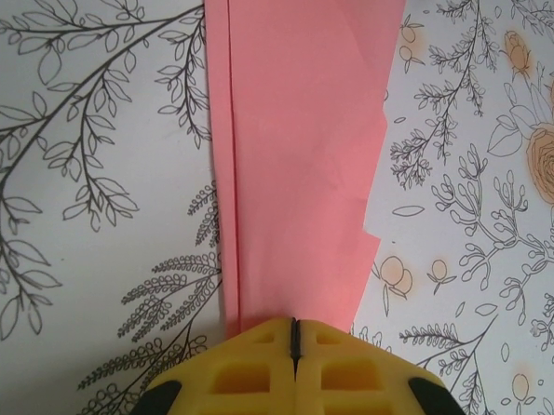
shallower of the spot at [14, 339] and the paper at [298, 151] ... The spot at [14, 339].
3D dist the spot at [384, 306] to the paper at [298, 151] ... 0.054 meters.
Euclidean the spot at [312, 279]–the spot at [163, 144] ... 0.053 meters.
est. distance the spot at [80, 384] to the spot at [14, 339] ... 0.016 meters.
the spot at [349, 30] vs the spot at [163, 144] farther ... The spot at [349, 30].
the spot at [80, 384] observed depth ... 0.078 meters.
